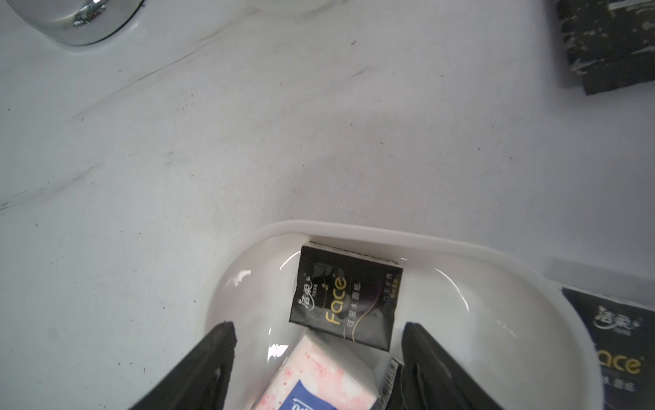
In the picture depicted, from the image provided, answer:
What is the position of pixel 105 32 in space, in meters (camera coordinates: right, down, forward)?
(-0.184, -0.138, 0.197)

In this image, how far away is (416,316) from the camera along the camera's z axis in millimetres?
150

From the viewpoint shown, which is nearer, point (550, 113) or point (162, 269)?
point (550, 113)

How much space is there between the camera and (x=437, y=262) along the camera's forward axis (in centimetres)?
15.0

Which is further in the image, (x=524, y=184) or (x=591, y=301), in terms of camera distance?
(x=524, y=184)

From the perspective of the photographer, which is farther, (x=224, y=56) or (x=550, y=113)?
(x=224, y=56)

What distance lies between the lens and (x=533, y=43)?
14.8 cm

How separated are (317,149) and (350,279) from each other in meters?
0.087

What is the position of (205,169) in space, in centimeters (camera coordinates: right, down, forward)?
(-8.9, -2.6, 17.9)

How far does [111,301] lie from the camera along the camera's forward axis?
187 millimetres

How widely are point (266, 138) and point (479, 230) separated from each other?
15.8cm

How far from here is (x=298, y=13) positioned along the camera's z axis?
0.172m

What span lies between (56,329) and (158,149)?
168 mm

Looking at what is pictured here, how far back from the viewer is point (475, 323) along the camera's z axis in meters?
0.147

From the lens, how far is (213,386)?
0.263 feet

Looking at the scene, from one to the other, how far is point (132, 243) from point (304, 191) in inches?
5.78

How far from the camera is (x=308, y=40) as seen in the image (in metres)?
0.170

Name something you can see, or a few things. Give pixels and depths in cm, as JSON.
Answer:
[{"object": "pink-white packet", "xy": [318, 380], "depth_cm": 13.1}]
